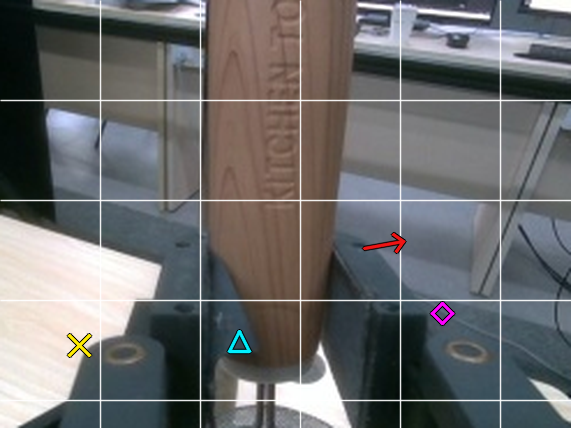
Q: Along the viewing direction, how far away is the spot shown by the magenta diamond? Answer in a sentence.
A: From the lens, the spot shown by the magenta diamond is about 166.8 centimetres away.
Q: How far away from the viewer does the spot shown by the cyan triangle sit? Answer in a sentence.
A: From the look of it, the spot shown by the cyan triangle is 8.2 centimetres from the camera.
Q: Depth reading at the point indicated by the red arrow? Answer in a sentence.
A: The point indicated by the red arrow sits 201.4 centimetres from the camera.
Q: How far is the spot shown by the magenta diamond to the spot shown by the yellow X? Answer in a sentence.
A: Measured in 3D, the distance from the spot shown by the magenta diamond to the spot shown by the yellow X is 140.2 centimetres.
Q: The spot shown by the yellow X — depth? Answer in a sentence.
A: The spot shown by the yellow X sits 46.5 centimetres from the camera.
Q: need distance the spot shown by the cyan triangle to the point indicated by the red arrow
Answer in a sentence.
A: The real-world distance between the spot shown by the cyan triangle and the point indicated by the red arrow is approximately 198.7 centimetres.
